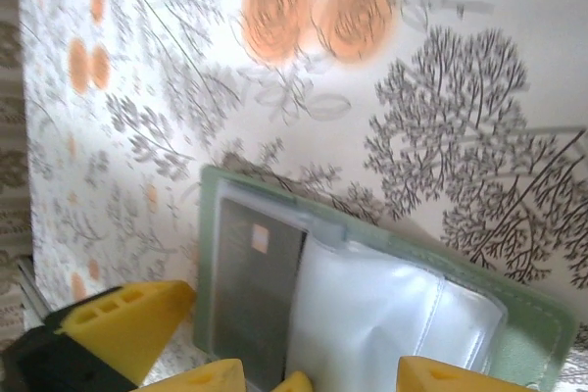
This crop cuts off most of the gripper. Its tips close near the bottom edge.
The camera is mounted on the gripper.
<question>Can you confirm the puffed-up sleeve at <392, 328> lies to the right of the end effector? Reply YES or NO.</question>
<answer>YES</answer>
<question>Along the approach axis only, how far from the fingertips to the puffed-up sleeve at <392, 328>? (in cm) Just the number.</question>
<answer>3.5</answer>
